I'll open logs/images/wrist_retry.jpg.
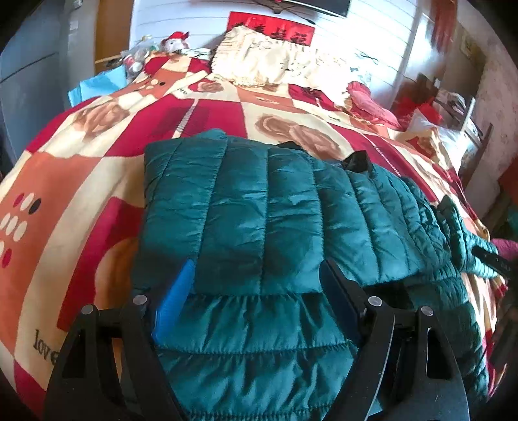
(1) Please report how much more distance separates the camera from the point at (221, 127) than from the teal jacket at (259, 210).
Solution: 21.6 centimetres
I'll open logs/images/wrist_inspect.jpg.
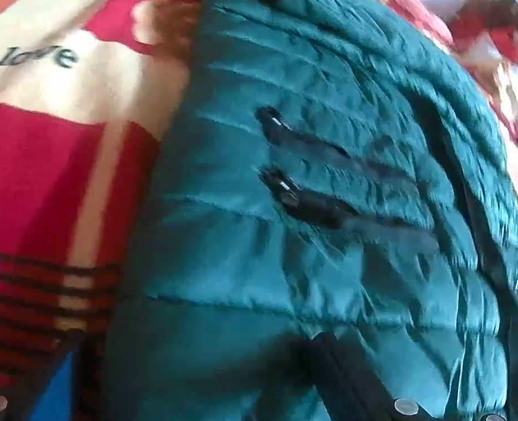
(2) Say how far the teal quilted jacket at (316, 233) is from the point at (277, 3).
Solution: 20.2 centimetres
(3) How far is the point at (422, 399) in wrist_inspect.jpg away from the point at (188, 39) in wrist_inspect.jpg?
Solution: 27.5 centimetres
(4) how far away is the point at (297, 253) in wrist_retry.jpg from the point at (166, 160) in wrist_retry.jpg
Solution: 14.6 centimetres
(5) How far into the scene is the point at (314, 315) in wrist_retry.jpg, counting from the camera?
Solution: 12.9 centimetres
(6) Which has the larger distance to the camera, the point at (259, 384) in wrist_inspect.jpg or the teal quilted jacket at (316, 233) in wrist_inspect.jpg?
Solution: the teal quilted jacket at (316, 233) in wrist_inspect.jpg
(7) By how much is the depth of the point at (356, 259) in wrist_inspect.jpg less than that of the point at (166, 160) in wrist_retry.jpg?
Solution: 2.9 centimetres
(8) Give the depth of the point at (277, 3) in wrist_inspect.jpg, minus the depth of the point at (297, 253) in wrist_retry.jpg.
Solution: 10.3 centimetres
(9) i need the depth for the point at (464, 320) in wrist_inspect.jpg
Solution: 15.2 centimetres
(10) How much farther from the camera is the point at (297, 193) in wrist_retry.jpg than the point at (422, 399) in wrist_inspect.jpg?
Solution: 5.4 centimetres
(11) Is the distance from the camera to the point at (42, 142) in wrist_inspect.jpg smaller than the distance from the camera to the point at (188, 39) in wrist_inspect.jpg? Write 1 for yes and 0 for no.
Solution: 1
